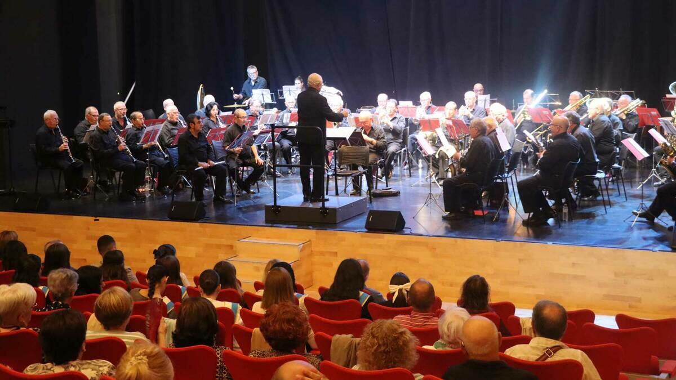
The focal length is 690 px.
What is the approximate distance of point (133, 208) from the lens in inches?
347

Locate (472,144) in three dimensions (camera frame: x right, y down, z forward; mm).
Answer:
(1509, -513, 7746)

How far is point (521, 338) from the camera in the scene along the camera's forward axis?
346cm

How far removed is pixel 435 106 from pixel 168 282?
9.85 metres

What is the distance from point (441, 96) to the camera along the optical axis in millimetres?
14234

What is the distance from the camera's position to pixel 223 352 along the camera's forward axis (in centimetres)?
314

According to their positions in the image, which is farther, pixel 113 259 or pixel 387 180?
pixel 387 180

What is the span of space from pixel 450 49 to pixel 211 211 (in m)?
7.44

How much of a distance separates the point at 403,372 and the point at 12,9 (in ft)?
41.4

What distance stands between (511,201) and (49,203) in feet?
20.0

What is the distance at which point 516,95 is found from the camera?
44.5ft

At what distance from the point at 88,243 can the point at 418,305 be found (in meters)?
5.66

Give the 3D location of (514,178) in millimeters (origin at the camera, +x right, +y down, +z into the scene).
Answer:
(2699, -181, 10570)

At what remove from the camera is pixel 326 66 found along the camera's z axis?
1527cm

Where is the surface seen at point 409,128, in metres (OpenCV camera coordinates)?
(1.32, -1.14, 12.75)

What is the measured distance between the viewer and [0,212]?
8.87 meters

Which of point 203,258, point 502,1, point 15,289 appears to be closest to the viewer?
point 15,289

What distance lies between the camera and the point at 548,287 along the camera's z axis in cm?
620

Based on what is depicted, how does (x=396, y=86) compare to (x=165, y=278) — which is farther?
(x=396, y=86)

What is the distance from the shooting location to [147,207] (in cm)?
889

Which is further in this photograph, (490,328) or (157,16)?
(157,16)

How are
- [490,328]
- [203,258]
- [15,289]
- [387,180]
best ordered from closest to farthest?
[490,328], [15,289], [203,258], [387,180]

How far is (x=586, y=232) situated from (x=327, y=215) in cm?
267
